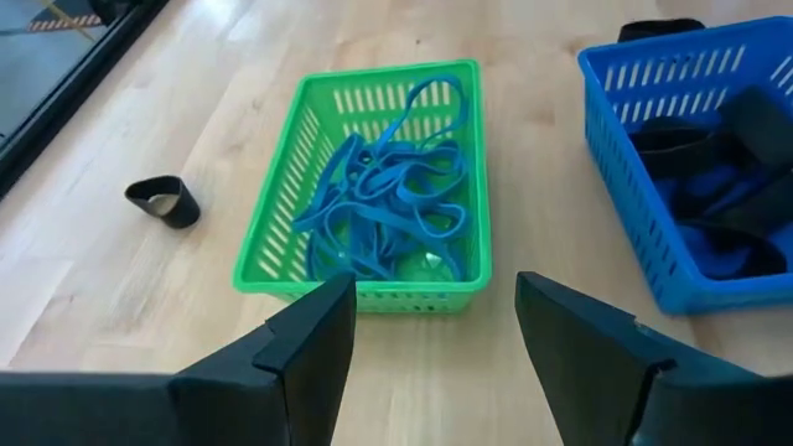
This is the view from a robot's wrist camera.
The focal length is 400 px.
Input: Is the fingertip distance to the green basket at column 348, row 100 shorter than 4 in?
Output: No.
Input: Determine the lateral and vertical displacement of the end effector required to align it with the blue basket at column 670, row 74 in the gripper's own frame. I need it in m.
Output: Right 0.147 m and up 0.060 m.
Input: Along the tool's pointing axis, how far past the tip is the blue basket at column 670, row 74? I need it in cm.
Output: 15.2 cm.
